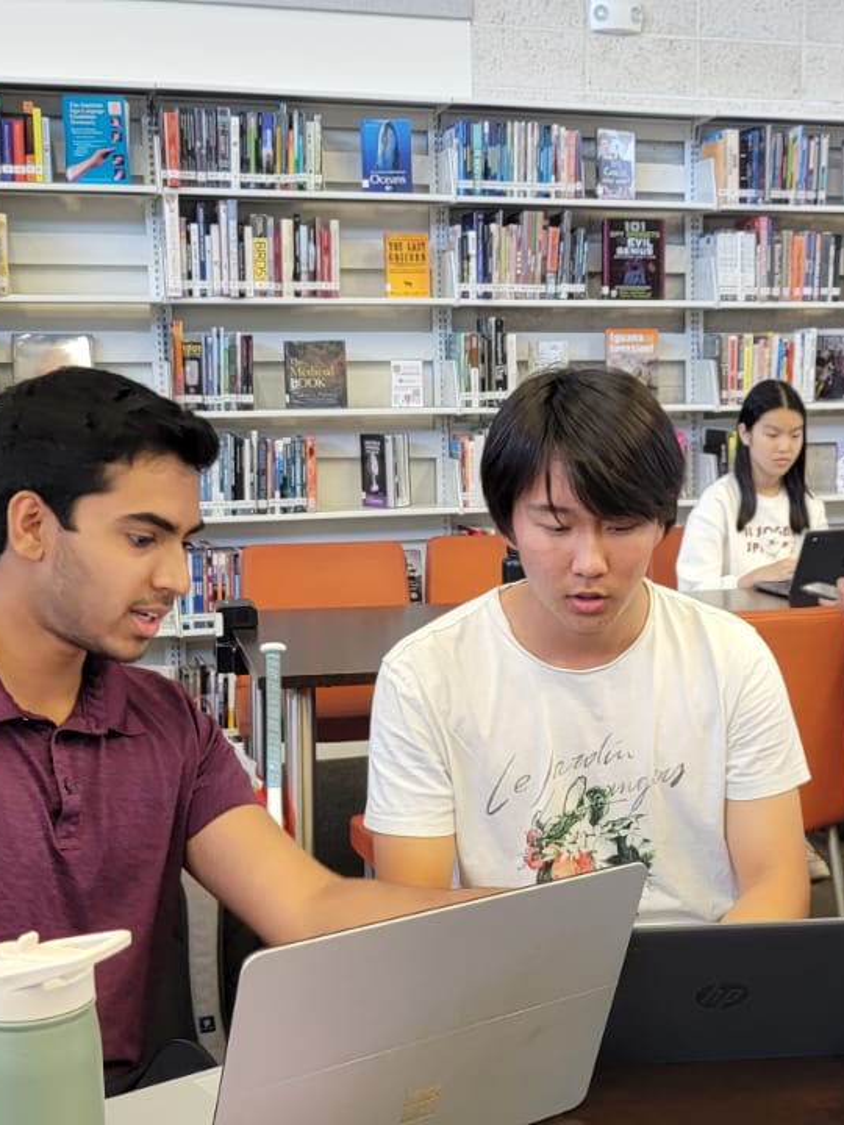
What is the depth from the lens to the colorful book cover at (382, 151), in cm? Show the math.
Edges: (386, 118), (386, 192)
Actual size across the view ≈ 23.3 cm
Apparent size = 192 - 118 = 74 px
Focal length ≈ 1580 px
Depth = focal length · actual size / apparent size = 1580 · 23.3 / 74 = 497.5 cm
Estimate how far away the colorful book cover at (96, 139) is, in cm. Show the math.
Edges: (96, 95), (96, 184)
Actual size across the view ≈ 26.8 cm
Apparent size = 184 - 95 = 89 px
Depth = focal length · actual size / apparent size = 1580 · 26.8 / 89 = 475.8 cm
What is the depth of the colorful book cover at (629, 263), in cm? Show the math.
Edges: (633, 218), (633, 299)
Actual size across the view ≈ 27.4 cm
Apparent size = 299 - 218 = 81 px
Depth = focal length · actual size / apparent size = 1580 · 27.4 / 81 = 534.5 cm
